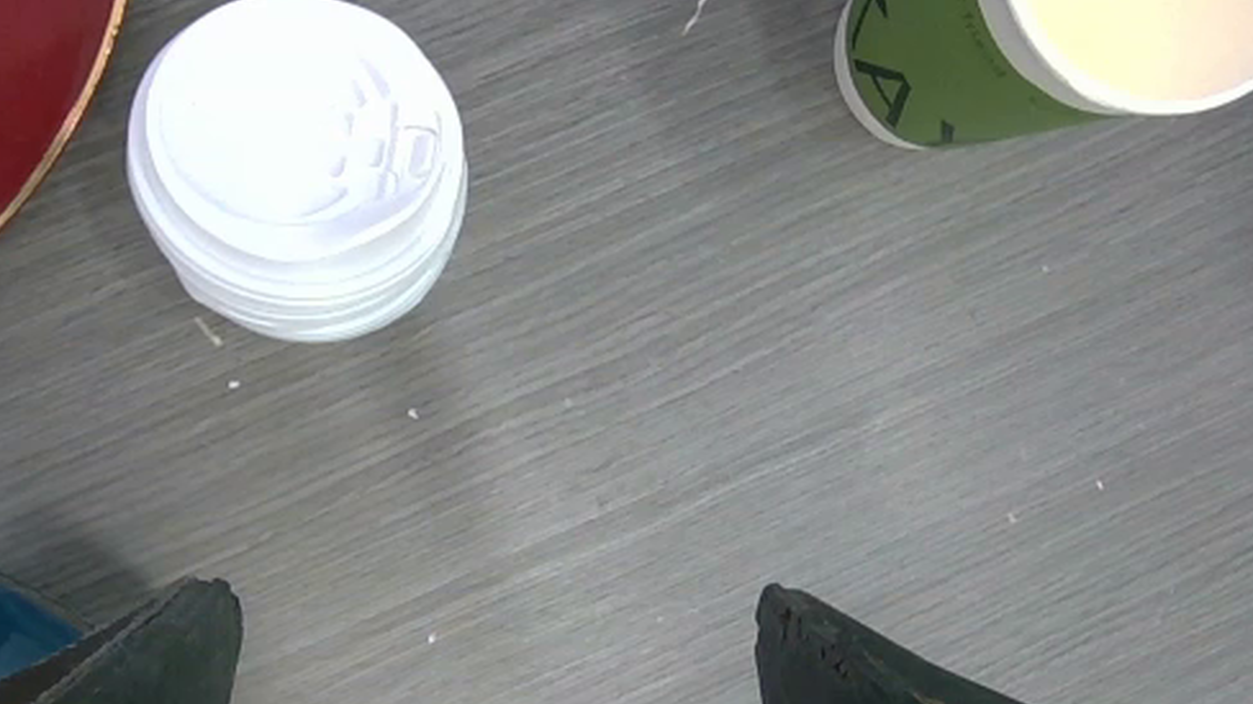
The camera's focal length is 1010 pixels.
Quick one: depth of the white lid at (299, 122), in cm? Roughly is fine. Roughly 27 cm.
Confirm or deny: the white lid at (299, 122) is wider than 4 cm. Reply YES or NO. YES
